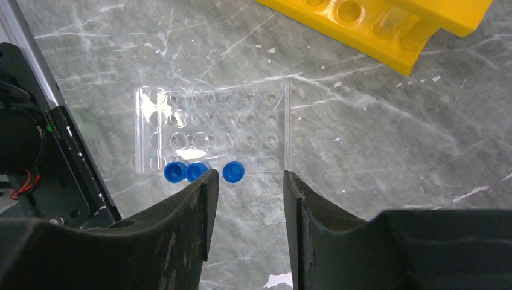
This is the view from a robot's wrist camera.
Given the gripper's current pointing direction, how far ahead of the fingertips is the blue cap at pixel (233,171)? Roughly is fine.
1 centimetre

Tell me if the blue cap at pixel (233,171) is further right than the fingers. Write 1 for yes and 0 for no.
0

